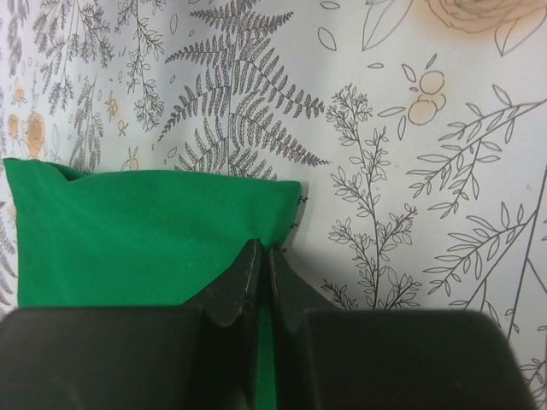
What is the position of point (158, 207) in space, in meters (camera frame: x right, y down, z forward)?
(-0.055, 0.000, 0.169)

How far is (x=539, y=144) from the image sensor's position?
0.339ft

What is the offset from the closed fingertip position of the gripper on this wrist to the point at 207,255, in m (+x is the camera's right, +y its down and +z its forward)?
(-0.027, 0.005, 0.012)

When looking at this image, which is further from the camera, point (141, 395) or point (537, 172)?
point (537, 172)

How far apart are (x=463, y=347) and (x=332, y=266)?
0.361 feet

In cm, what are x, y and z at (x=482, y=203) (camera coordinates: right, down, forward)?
(7.3, -0.1, 11.2)

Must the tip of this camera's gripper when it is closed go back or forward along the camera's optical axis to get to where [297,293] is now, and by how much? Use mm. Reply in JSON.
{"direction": "back", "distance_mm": 62}

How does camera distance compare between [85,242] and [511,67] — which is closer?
[511,67]

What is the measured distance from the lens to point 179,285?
0.170 meters

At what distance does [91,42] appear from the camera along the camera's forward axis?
0.717 feet

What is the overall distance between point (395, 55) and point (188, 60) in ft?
0.346

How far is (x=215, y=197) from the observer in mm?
158

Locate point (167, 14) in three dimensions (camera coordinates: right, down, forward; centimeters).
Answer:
(-5.4, -10.6, 18.2)

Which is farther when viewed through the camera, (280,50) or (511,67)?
(280,50)

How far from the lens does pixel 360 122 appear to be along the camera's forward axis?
132mm

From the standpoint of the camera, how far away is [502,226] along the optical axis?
0.109 m

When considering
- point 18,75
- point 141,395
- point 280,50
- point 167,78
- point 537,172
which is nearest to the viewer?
point 141,395

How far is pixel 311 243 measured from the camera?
0.476ft

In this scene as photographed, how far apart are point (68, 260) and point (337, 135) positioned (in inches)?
6.98

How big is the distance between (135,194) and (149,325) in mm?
152

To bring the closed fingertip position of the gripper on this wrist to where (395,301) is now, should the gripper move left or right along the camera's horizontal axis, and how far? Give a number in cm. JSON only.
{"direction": "right", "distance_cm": 5.1}

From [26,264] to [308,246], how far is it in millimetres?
203

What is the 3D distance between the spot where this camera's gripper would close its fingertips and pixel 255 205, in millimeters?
19

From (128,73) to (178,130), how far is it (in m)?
0.056

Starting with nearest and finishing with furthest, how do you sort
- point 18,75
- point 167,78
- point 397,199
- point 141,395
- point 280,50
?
point 141,395, point 397,199, point 280,50, point 167,78, point 18,75

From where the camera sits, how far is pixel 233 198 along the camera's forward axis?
0.154 meters

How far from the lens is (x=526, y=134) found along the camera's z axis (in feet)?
0.345
